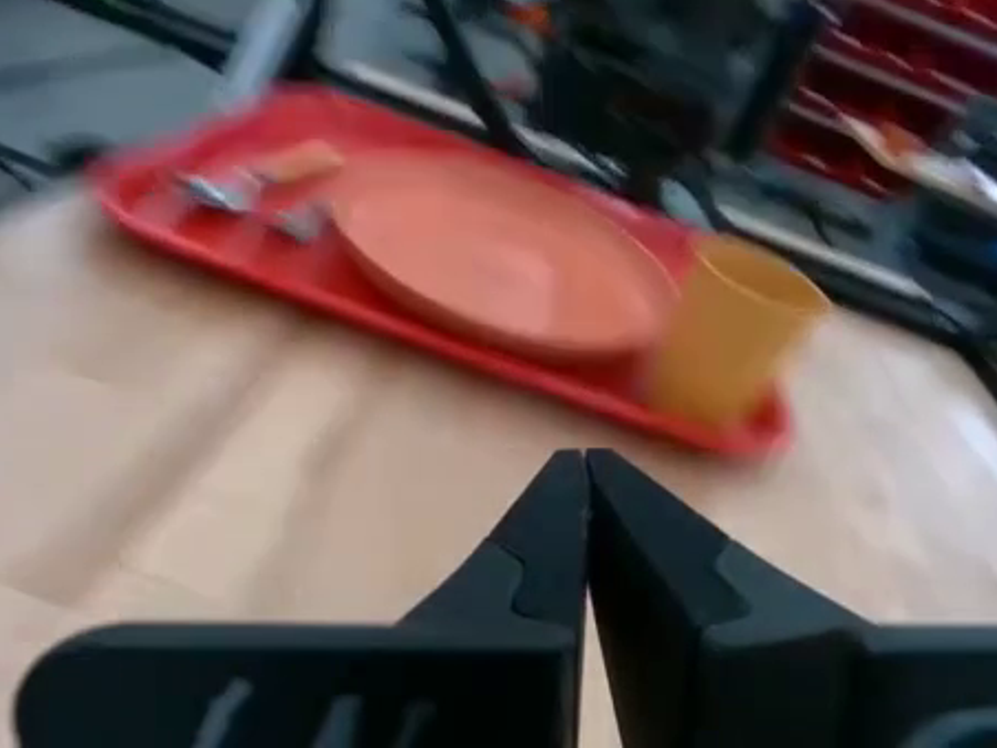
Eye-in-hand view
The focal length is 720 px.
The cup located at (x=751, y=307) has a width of 63 millimetres.
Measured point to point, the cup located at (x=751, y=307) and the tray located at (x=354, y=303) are 208 millimetres apart.
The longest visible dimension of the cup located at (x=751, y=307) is 105 millimetres.
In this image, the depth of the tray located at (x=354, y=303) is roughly 387 millimetres.
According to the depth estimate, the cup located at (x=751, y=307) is 363 millimetres from the camera.
